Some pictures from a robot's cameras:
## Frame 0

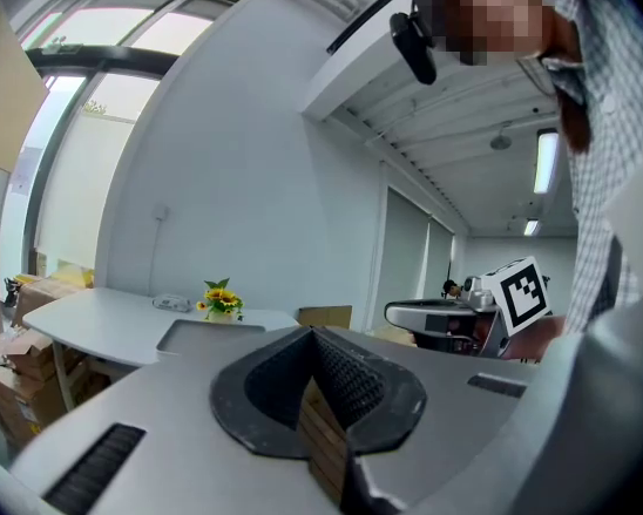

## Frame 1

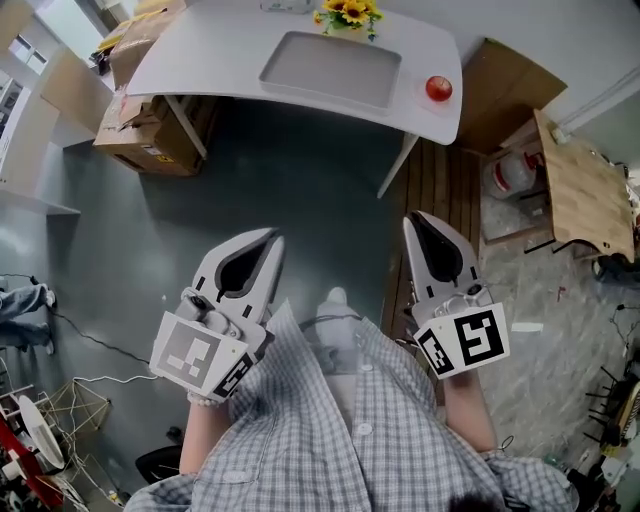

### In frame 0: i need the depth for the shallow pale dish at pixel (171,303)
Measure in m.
about 0.685m

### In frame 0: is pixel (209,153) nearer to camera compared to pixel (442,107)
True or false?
true

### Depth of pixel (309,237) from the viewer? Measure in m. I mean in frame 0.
about 1.429m

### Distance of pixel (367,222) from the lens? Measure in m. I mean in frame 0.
about 1.843m

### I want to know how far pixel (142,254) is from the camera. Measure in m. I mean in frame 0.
about 0.757m

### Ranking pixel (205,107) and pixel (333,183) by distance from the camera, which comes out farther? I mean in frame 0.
pixel (333,183)

